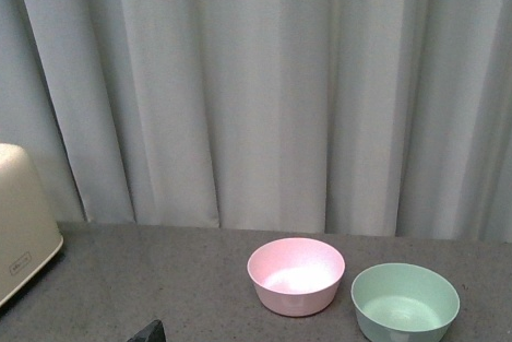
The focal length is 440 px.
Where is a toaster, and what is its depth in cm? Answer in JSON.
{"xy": [4, 232], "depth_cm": 52.0}
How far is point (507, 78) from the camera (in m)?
0.59
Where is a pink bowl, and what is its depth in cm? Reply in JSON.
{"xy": [295, 273], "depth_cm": 58.7}
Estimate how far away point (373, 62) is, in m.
0.56
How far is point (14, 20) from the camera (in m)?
0.55
